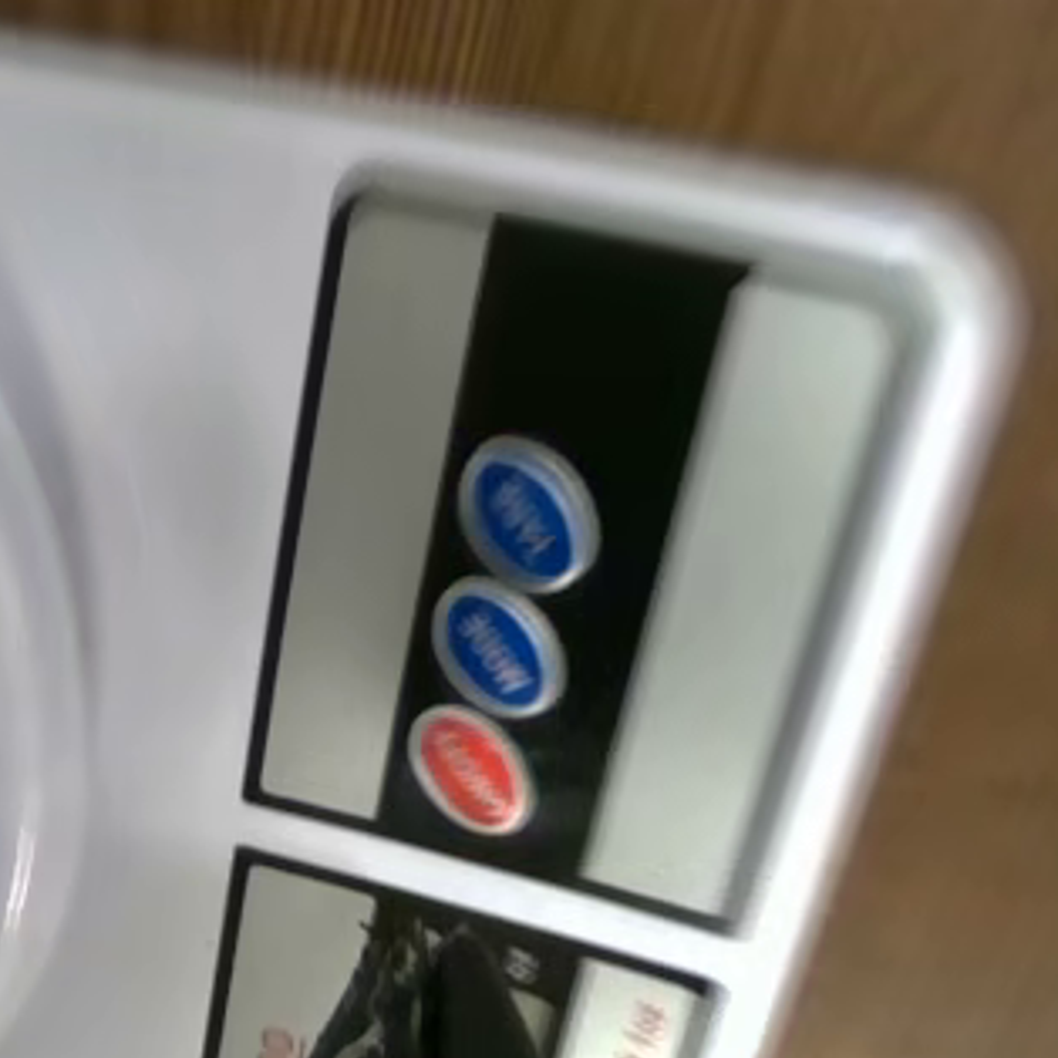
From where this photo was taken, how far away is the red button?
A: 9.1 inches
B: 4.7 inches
B
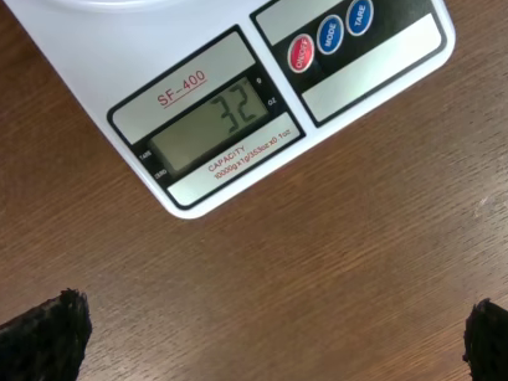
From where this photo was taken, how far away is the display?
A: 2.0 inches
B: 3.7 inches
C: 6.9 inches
C
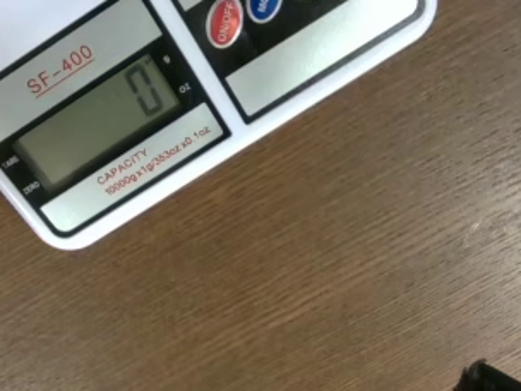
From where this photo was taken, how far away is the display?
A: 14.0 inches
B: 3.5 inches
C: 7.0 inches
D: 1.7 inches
C
